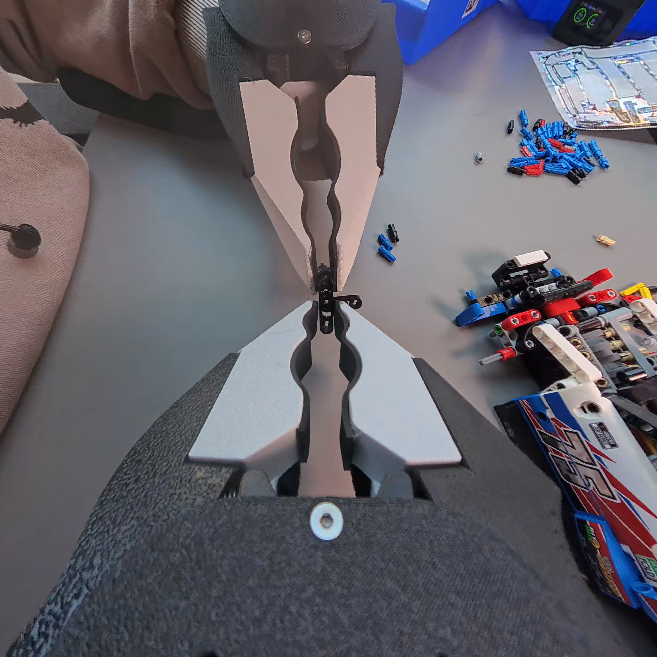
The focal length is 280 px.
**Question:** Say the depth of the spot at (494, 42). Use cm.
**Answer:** I'd say 36.3 cm.

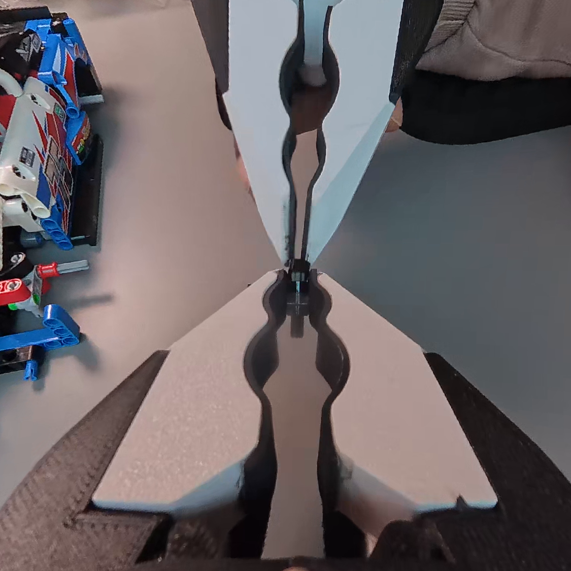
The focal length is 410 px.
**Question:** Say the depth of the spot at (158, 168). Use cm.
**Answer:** I'd say 27.6 cm.

